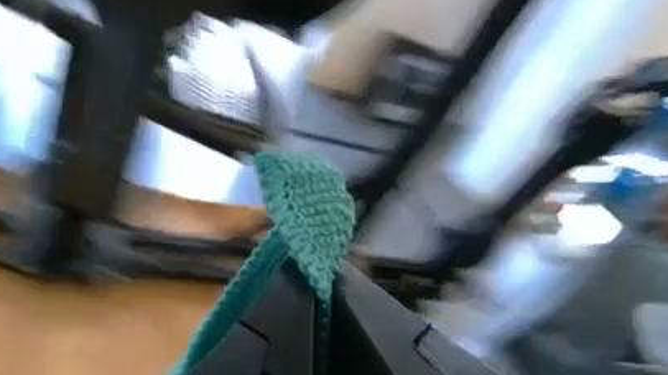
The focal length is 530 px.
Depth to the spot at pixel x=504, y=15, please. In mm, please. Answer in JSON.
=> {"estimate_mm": 577}
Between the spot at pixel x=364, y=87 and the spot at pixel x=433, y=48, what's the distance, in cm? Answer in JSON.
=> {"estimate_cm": 49.1}
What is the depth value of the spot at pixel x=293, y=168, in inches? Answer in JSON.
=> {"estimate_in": 4.2}
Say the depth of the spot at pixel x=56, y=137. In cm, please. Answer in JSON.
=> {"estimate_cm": 52.2}
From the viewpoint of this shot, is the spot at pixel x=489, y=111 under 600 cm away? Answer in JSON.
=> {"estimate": true}
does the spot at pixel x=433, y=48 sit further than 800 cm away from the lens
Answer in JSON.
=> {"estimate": false}
